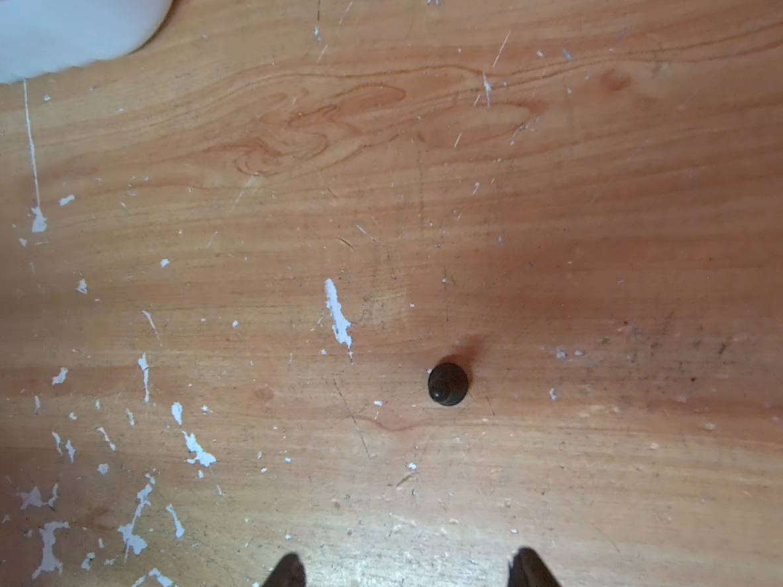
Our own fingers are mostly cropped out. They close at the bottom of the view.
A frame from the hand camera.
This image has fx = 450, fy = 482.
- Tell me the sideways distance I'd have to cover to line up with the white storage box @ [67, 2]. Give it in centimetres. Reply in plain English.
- For the fingers to line up with the white storage box, the hand should shift 14 centimeters left.
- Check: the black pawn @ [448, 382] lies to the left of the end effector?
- No
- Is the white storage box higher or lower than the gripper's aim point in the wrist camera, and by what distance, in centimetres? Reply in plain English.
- In the gripper frame, the vertical correction needed to align with the white storage box is 11 centimeters up.
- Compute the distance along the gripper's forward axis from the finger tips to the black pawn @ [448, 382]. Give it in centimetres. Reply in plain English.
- Depth-wise, along the approach, the black pawn @ [448, 382] lies in front of the fingers by 8 centimeters.
